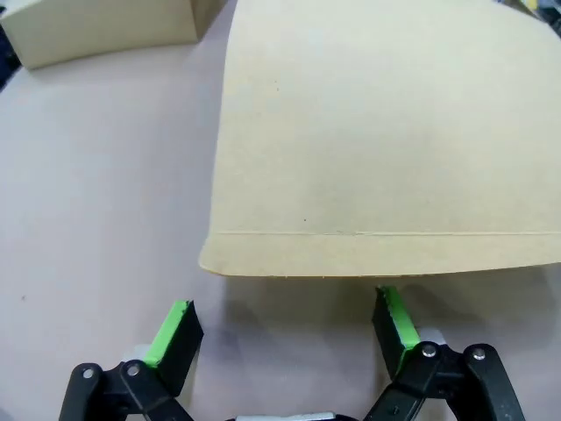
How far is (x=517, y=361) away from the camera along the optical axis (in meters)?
0.124

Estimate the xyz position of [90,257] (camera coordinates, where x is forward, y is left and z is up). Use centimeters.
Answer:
(15.7, 10.7, -2.4)

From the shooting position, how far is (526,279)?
14.5cm

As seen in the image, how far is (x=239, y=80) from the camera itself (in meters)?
0.137

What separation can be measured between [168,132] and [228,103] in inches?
3.26

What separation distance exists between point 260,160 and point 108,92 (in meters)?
0.183

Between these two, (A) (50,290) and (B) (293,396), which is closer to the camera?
(B) (293,396)

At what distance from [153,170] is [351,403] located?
0.168 metres

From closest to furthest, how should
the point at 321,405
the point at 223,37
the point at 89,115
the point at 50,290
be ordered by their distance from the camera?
the point at 321,405, the point at 50,290, the point at 89,115, the point at 223,37

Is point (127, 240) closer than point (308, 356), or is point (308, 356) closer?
point (308, 356)

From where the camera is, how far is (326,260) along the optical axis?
103mm

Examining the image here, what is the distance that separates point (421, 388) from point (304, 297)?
0.081 meters

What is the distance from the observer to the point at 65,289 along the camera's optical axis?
0.147m

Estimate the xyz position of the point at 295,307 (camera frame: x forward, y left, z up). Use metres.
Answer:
(0.146, -0.007, -0.043)

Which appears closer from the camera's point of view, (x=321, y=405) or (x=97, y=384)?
(x=97, y=384)

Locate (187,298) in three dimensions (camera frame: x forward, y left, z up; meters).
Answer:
(0.147, 0.045, -0.041)

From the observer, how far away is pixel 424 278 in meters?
0.148

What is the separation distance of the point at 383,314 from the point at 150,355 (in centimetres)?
9.0

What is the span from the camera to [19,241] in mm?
160

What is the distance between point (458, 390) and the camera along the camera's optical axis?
0.080m

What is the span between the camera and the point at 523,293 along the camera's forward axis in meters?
0.142

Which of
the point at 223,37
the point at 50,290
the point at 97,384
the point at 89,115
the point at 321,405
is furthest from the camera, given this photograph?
the point at 223,37

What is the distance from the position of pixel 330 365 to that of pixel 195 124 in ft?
0.545
